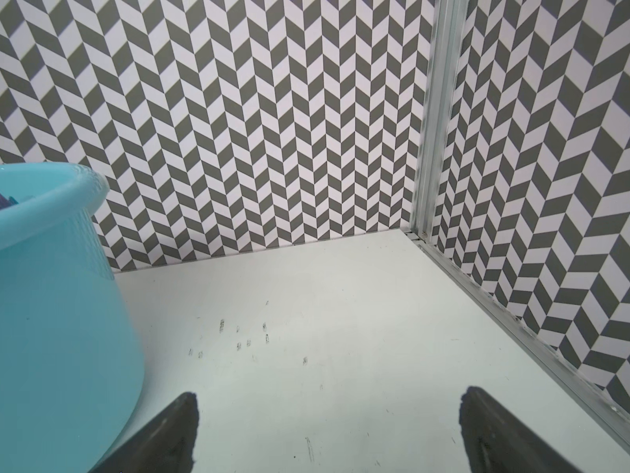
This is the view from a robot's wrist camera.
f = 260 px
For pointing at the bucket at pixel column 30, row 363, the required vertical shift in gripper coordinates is down.
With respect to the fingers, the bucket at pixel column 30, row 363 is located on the left.
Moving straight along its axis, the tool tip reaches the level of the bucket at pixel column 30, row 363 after 0.04 m.
